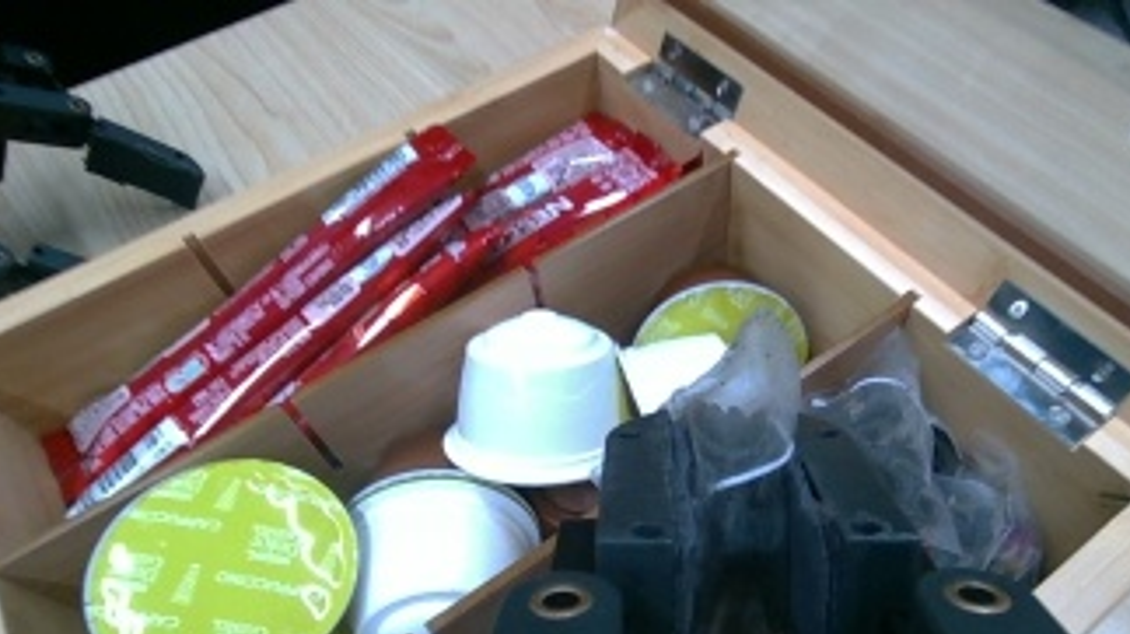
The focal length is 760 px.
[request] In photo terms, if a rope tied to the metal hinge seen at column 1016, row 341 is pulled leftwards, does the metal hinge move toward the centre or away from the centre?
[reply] toward the centre
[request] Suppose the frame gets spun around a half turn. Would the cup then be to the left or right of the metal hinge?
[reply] right
